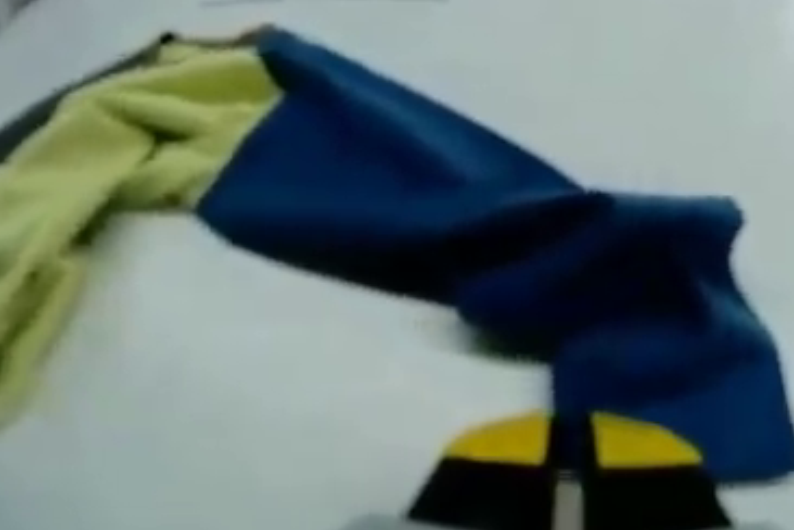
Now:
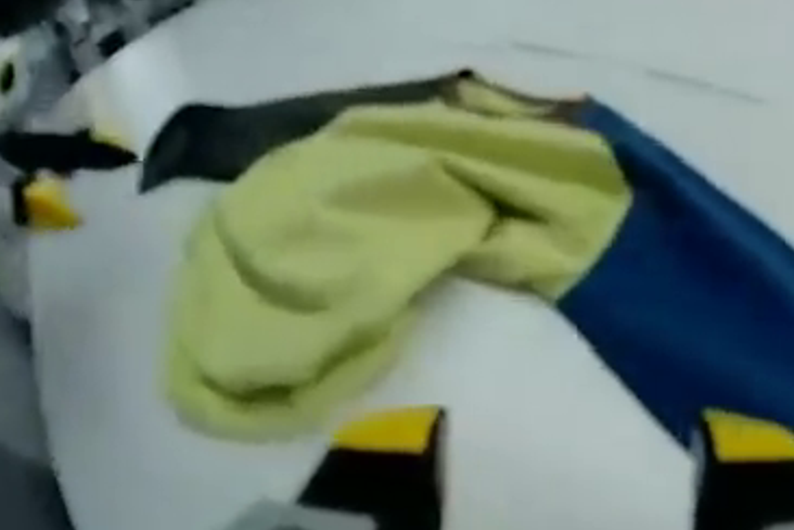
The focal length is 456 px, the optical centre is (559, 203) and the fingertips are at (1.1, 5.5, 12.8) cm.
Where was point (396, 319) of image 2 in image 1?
[65, 259]
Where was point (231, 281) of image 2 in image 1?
out of view
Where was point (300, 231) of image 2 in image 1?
out of view
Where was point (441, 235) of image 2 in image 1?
[101, 173]
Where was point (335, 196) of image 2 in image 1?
[24, 165]
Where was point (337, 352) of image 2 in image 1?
[21, 304]
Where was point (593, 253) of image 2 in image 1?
[228, 152]
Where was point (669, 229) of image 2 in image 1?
[324, 121]
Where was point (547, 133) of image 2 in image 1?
[211, 61]
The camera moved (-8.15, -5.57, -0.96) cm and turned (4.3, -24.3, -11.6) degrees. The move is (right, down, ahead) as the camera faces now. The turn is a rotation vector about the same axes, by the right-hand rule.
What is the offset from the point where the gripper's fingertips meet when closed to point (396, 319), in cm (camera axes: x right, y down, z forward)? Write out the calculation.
Match in image 1: (65, 259)
Lens distortion: too large to triangulate
Depth by eye ≈ 21.2 cm
Right of the camera ≈ -8.1 cm
Down from the camera ≈ 5.8 cm
Offset = (right, down, depth) - fingertips = (-8.1, 5.8, 21.2) - (1.1, 5.5, 12.8) = (-9.2, 0.3, 8.4) cm
Between the fingers? no
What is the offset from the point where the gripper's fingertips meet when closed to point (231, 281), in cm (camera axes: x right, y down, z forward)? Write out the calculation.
Match in image 1: out of view, so can't triangulate
Depth by eye ≈ 19.4 cm
Right of the camera ≈ -17.5 cm
Down from the camera ≈ 4.1 cm
Offset = (right, down, depth) - fingertips = (-17.5, 4.1, 19.4) - (1.1, 5.5, 12.8) = (-18.6, -1.4, 6.6) cm
Between the fingers? no
